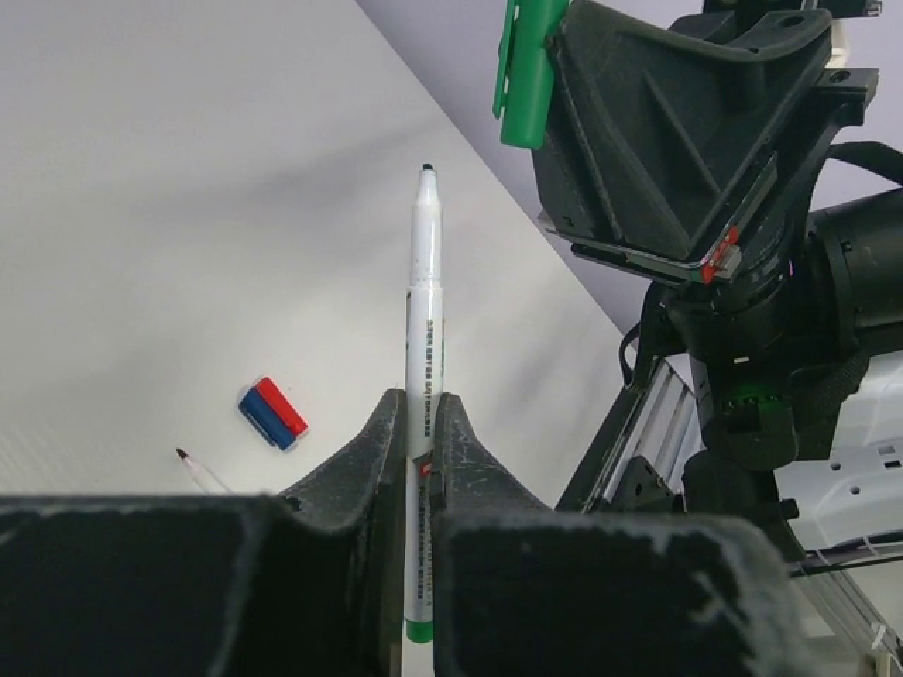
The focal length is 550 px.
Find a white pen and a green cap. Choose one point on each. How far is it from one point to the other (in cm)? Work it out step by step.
White pen: at (425, 367), depth: about 13.8 cm
Green cap: at (525, 78), depth: about 13.4 cm
Gap in the image plane: about 7.5 cm
Depth gap = 13.8 - 13.4 = 0.4 cm
Straight-line distance = sqrt(gap in the image plane^2 + depth gap^2) = sqrt(7.5^2 + 0.4^2) = 7.5 cm
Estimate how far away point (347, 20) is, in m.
0.63
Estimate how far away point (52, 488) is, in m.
0.25
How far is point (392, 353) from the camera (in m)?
0.43
